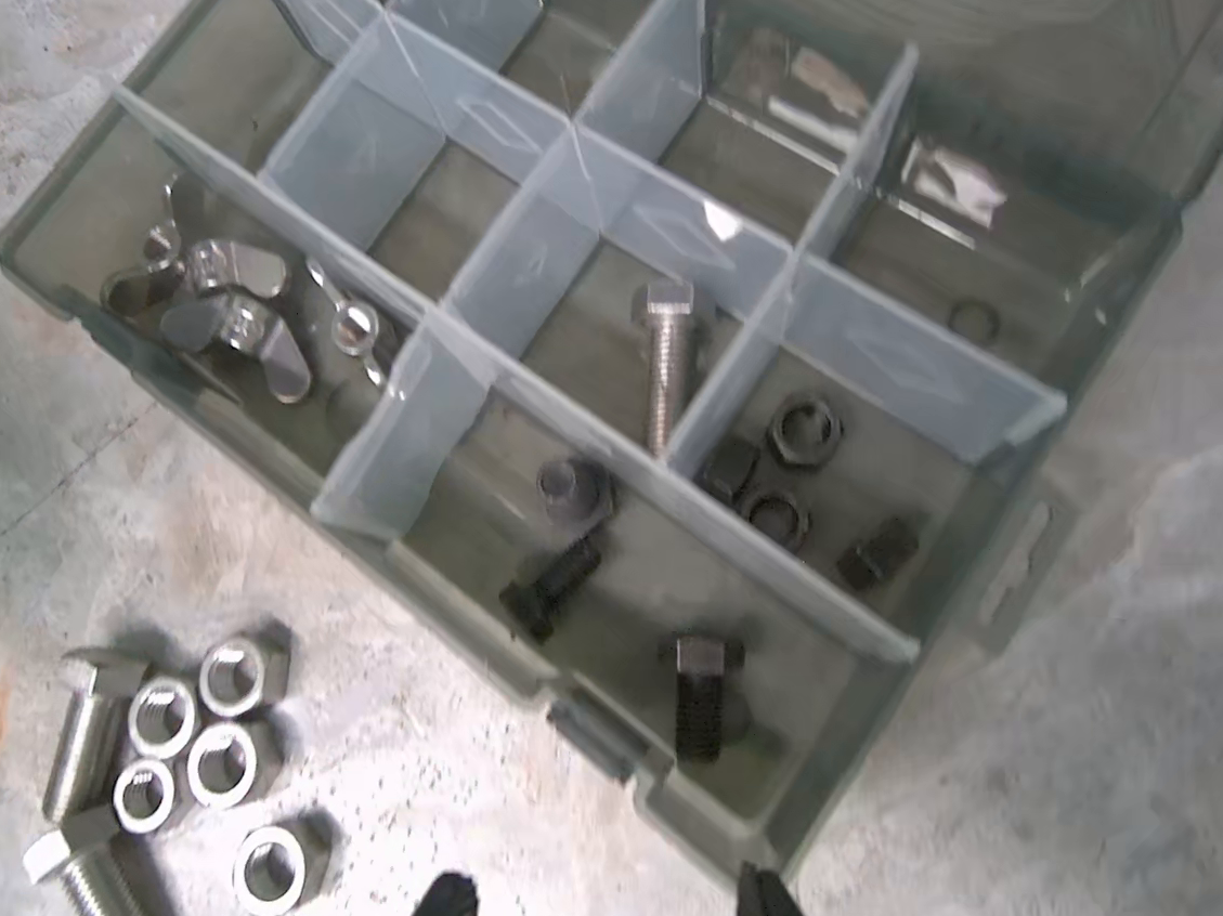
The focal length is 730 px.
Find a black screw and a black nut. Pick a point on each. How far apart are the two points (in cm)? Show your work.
Black screw: pixel (531, 601), depth ≈ 22.0 cm
Black nut: pixel (805, 430), depth ≈ 23.0 cm
Gap across the image ≈ 9.8 cm
Depth gap = 23.0 − 22.0 = 1.0 cm
Total distance = √(gap across the image² + depth gap²) = √(9.8² + 1.0²) = 9.9 cm
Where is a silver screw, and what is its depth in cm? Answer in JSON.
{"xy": [68, 853], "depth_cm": 21.8}
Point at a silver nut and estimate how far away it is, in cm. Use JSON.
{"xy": [163, 709], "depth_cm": 24.4}
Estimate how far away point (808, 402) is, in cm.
22.5
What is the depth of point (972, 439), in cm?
21.1
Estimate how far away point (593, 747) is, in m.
0.18
